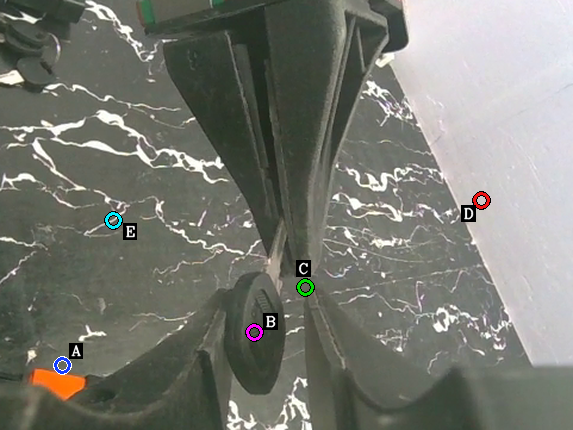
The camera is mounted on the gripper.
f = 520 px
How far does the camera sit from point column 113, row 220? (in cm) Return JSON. {"answer_cm": 33.2}
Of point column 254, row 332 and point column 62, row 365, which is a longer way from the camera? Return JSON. {"answer": "point column 62, row 365"}
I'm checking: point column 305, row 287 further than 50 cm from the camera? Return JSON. {"answer": false}
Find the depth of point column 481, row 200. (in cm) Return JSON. {"answer_cm": 71.9}
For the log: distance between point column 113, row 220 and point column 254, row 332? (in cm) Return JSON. {"answer_cm": 22.9}
